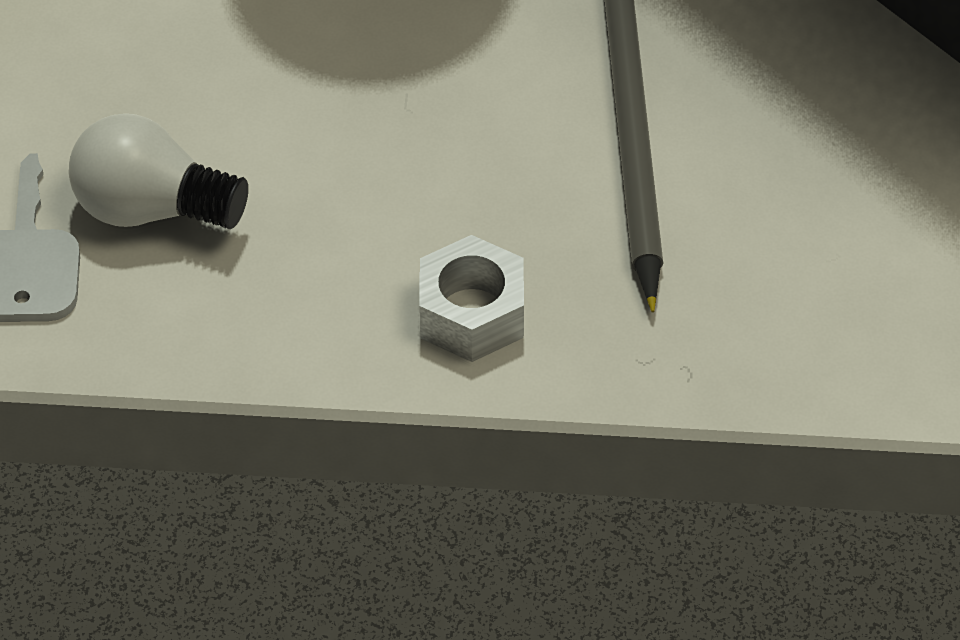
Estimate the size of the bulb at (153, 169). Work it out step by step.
Actual size ≈ 3.8 cm
Edge pixels: (69, 168), (220, 171)
Size in pixels = √((220 - 69)² + (171 - 168)²) = 151 px
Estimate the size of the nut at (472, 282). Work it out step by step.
Actual size ≈ 3.2 cm
Edge pixels: (472, 235), (472, 361)
Size in pixels = 361 - 235 = 126 px
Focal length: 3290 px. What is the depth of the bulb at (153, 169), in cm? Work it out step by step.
Distance from the camera = focal length · actual size / size in pixels = 3290 · 3.8 / 151 = 82.8 cm
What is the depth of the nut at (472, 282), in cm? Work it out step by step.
Distance from the camera = focal length · actual size / size in pixels = 3290 · 3.2 / 126 = 83.6 cm
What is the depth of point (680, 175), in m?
0.85
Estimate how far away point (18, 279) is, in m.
0.82
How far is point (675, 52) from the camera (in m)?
0.87
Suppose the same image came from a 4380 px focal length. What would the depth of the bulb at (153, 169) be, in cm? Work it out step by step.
Distance from the camera = focal length · actual size / size in pixels = 4380 · 3.8 / 151 = 110.2 cm
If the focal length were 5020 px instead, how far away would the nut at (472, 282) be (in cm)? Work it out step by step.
Distance from the camera = focal length · actual size / size in pixels = 5020 · 3.2 / 126 = 127.5 cm
